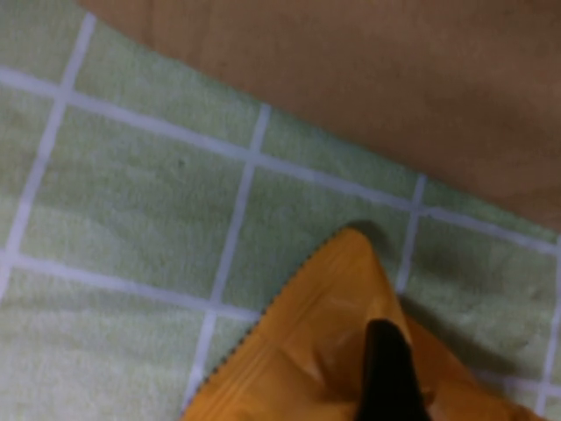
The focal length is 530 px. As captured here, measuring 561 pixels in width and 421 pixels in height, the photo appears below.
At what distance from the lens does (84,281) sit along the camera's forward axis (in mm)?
132

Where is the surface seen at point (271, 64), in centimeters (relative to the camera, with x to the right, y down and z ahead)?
(-0.2, -3.8, 12.9)

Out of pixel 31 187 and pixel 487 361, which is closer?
pixel 31 187

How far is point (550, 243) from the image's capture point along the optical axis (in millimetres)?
170

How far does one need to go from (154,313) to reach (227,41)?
6.9 centimetres

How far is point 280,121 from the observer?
152mm

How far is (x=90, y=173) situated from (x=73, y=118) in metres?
0.015

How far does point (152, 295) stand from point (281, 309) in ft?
0.112

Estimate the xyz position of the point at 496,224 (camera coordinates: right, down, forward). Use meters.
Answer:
(0.067, 0.001, 0.166)

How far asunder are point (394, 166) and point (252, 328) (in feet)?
0.209

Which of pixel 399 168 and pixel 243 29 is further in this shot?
pixel 399 168

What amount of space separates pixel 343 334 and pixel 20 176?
3.57 inches

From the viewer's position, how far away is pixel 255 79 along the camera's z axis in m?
0.140

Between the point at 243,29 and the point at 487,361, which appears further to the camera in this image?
the point at 487,361

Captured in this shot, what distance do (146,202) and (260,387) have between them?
56 millimetres

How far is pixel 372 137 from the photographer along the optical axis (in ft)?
0.492

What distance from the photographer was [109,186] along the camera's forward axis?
137mm

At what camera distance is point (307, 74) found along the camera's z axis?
129mm

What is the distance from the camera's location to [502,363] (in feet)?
0.525

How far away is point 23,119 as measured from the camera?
134 mm

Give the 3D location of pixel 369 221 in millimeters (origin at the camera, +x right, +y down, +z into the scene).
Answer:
(26, 0, 155)
